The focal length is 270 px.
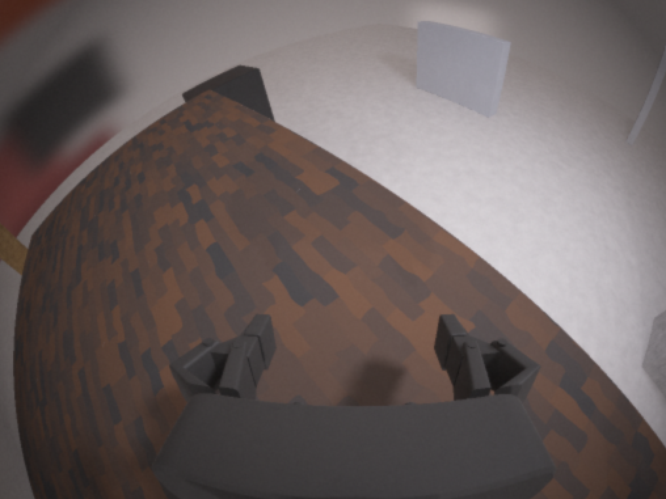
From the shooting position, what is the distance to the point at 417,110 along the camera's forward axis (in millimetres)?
1688

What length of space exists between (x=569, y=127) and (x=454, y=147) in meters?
1.31

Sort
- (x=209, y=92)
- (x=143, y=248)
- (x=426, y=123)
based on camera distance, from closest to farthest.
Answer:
(x=143, y=248), (x=209, y=92), (x=426, y=123)

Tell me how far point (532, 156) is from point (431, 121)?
69.1 centimetres

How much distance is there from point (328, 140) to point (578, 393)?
5.408 feet

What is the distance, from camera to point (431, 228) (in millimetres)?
203

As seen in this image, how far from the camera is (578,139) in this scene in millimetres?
1407

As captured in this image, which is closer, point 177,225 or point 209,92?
point 177,225

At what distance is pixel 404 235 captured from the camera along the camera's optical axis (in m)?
0.20

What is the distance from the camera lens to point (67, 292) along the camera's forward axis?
0.761ft

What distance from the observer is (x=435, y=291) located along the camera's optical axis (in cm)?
17.3

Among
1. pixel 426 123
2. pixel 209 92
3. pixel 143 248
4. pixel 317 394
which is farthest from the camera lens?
pixel 426 123

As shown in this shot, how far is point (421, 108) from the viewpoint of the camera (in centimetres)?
170.8

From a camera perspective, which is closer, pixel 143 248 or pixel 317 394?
pixel 317 394

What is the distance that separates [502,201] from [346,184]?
3.952 ft

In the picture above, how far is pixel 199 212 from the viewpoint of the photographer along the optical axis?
256 mm

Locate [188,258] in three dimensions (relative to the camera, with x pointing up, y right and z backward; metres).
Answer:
(-0.007, -0.130, -0.223)

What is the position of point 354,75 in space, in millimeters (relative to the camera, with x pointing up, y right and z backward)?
(1647, 181, -2229)

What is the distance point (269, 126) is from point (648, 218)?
2224mm

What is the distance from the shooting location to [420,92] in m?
1.88

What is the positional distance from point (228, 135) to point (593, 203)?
1769 mm

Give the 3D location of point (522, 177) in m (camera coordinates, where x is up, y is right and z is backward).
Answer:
(0.411, 1.017, -1.209)

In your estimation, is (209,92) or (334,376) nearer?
(334,376)
